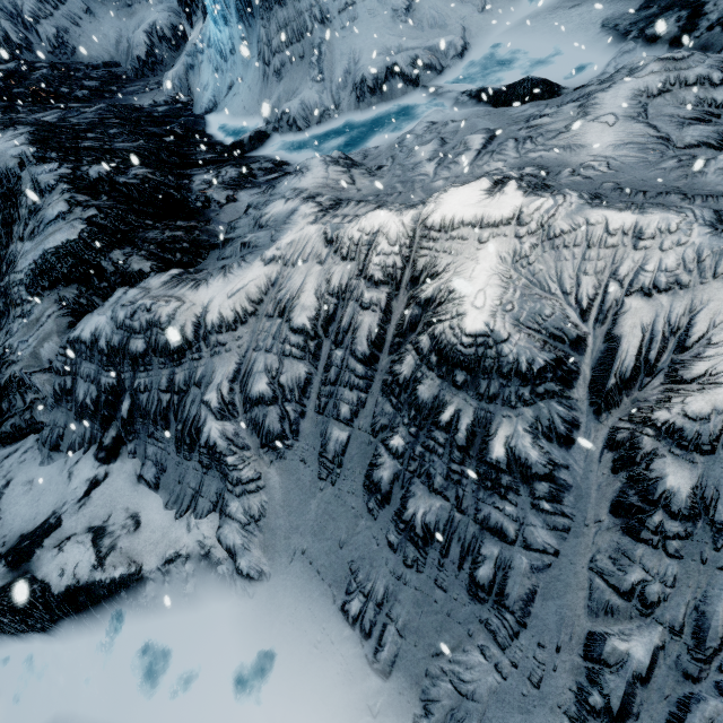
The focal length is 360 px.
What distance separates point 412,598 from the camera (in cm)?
303

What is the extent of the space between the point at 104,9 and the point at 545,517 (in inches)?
1026

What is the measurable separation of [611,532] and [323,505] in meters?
2.42

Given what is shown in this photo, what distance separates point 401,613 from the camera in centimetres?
305

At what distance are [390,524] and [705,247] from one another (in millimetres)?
3169

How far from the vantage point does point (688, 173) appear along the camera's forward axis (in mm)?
3605

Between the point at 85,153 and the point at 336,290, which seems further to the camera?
the point at 85,153

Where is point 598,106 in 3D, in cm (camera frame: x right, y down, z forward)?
(296, -319, 452)

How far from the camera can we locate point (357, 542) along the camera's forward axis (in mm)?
3398

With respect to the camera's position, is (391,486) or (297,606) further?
(297,606)

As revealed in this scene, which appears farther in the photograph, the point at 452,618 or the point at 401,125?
the point at 401,125

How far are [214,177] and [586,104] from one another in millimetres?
6466

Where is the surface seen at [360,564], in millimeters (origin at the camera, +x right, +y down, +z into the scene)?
(-5, 1868, 3330)

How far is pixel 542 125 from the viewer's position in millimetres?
5004

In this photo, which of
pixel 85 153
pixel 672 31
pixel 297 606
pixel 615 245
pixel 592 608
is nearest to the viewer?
pixel 592 608

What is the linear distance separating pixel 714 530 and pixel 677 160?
3706 millimetres

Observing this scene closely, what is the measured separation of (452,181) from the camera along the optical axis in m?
4.73

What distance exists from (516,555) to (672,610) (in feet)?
2.87

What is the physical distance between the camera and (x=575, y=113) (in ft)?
15.6

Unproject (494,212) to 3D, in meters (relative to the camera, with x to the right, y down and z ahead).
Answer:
(1.14, -1.27, 3.10)

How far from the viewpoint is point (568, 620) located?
2.45 m

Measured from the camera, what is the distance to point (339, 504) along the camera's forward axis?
3.57 metres

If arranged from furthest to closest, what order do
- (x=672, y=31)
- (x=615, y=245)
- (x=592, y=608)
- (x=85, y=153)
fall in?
(x=85, y=153) → (x=672, y=31) → (x=615, y=245) → (x=592, y=608)
